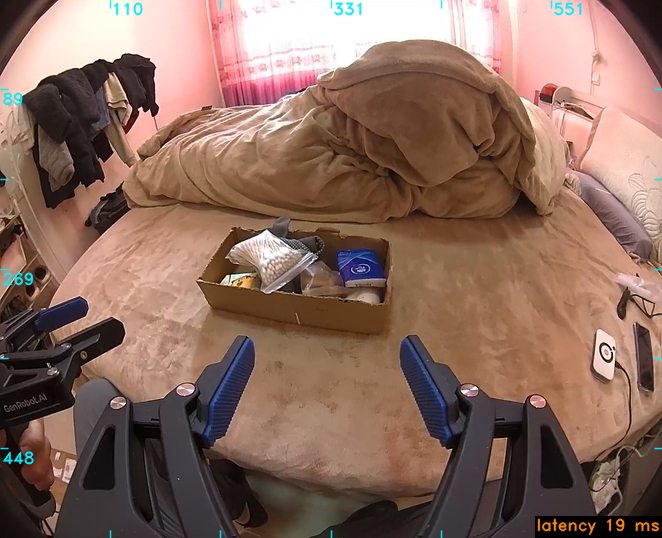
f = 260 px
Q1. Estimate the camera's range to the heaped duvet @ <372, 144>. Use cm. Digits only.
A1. 43.9

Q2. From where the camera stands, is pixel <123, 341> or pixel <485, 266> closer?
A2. pixel <123, 341>

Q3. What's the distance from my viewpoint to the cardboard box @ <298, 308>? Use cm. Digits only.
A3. 30.8

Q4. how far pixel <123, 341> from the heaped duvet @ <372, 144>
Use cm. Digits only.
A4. 58.0

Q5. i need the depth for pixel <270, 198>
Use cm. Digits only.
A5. 53.1

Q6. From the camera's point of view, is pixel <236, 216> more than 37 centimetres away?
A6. Yes.

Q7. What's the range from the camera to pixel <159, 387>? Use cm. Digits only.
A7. 27.8

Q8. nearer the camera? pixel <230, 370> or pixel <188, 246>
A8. pixel <230, 370>

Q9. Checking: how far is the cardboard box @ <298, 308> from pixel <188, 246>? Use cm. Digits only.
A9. 34.1

